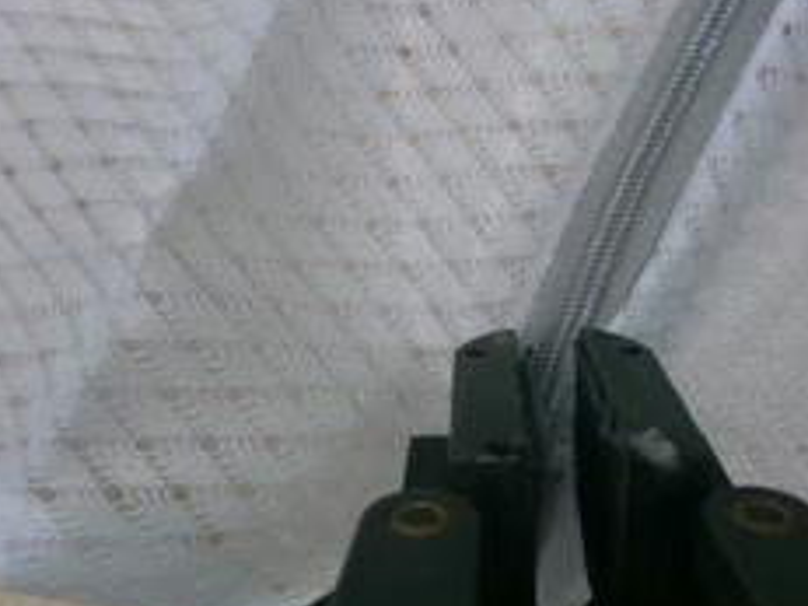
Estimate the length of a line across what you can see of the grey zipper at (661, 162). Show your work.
Real size ≈ 1.2 cm
Endpoints: (613, 138), (687, 176)
Size in pixels = √((687 - 613)² + (176 - 138)²) = 83 px
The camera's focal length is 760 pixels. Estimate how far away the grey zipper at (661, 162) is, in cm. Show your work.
Depth = focal length × real size / size in pixels = 760 × 1.2 / 83 = 11.0 cm
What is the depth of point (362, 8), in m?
0.124
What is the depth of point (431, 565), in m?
0.061
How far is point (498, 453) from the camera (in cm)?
7.5
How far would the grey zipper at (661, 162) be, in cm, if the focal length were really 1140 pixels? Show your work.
Depth = focal length × real size / size in pixels = 1140 × 1.2 / 83 = 16.5 cm
